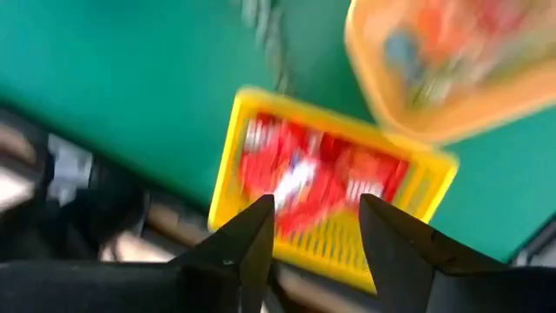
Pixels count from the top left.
[request] which is deeper point (504, 159) or point (427, 151)
Answer in JSON.
[reply] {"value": "point (504, 159)"}
[request] Find the depth of point (514, 99). In mm, please. Answer in JSON.
[reply] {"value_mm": 169}
[request] Estimate the camera's range to point (481, 147). In mm, please. Answer in JSON.
[reply] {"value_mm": 225}
[request] Find the depth of point (246, 60). In mm, please. Answer in JSON.
[reply] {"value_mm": 236}
[request] From the camera, how far is point (306, 104)? In mm, please. Answer in JSON.
[reply] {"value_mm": 239}
